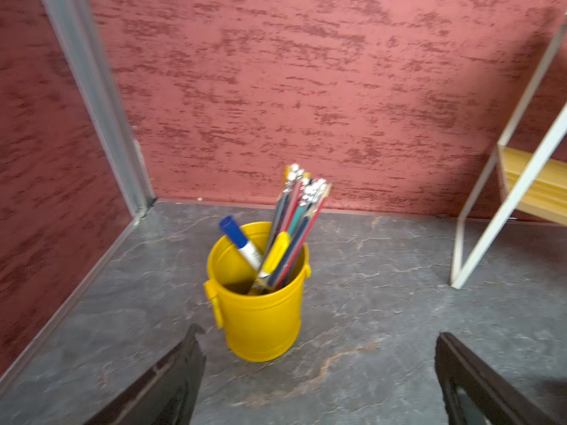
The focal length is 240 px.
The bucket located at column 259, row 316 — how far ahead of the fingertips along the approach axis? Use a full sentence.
Along the gripper's pointing direction, the bucket located at column 259, row 316 lies ahead of the fingertips by 9.1 centimetres.
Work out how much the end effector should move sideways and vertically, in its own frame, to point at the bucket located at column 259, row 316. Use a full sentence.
In the end effector's frame, pointing the fingers straight at the bucket located at column 259, row 316 calls for a shift of 5.3 centimetres left and 9.0 centimetres down.
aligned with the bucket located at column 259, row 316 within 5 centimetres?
No.
